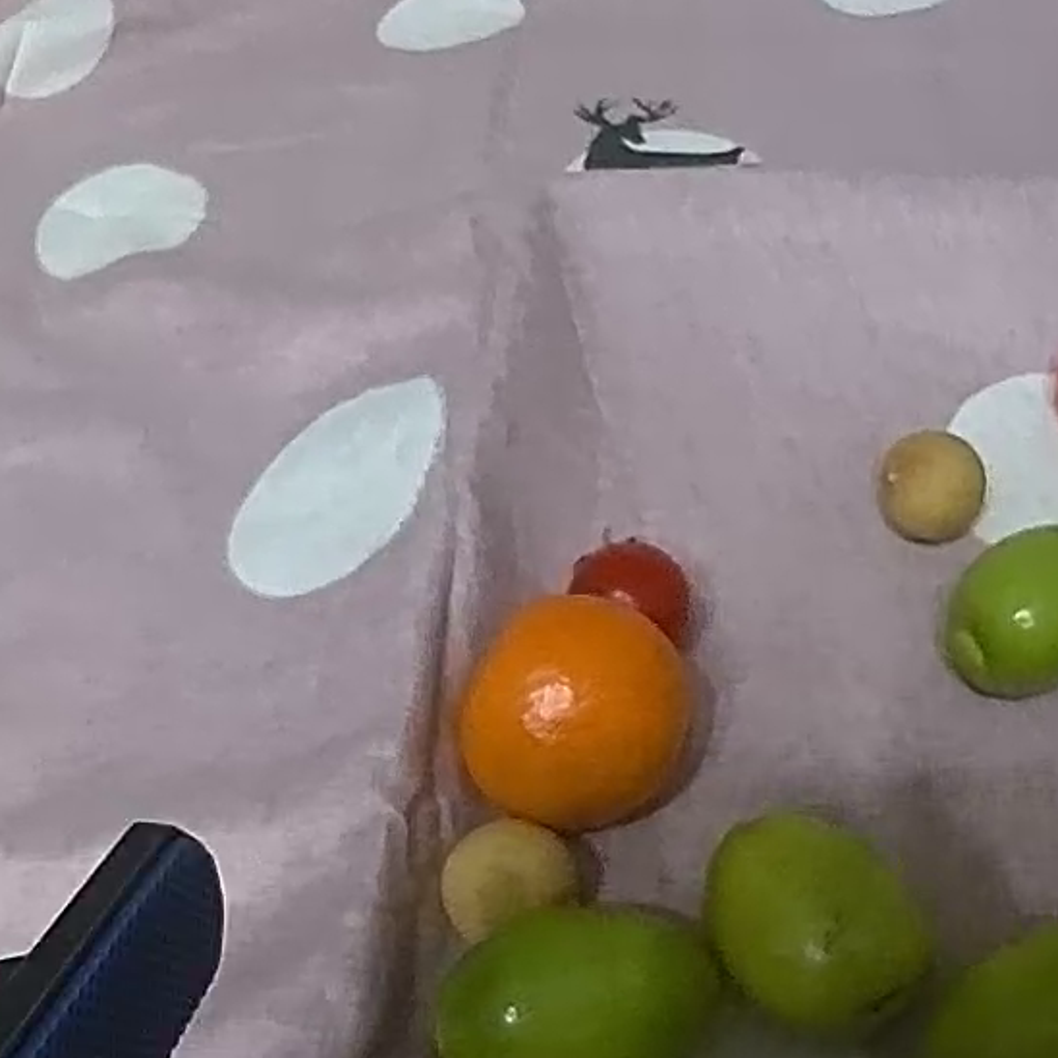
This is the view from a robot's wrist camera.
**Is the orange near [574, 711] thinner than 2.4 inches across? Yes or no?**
yes

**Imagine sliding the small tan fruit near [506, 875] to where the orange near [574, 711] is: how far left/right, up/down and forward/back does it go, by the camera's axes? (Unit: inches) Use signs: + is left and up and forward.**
(-0.5, 1.2, 0.3)

